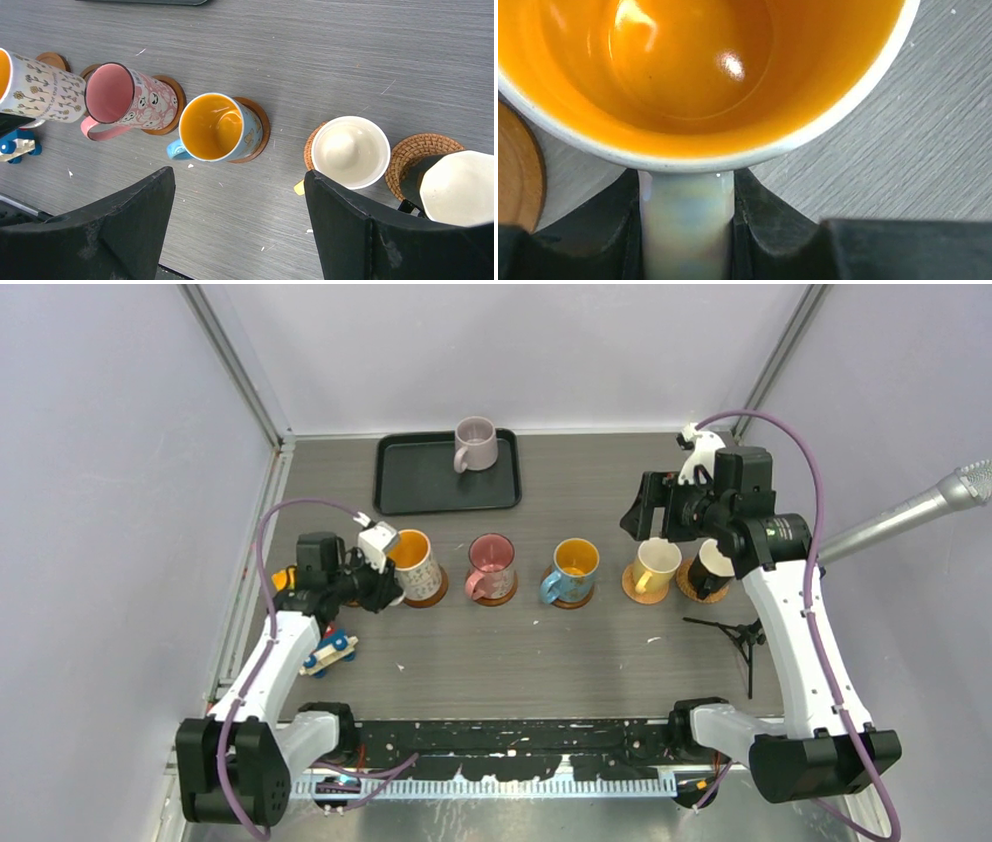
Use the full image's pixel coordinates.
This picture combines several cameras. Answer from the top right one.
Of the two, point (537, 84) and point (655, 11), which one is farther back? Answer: point (655, 11)
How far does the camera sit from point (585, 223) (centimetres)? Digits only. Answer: 8.1
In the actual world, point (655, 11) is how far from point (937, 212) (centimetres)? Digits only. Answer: 21.5
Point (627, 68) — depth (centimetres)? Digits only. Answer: 13.9
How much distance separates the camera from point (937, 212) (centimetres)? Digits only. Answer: 27.7
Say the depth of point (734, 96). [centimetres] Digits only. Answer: 14.2
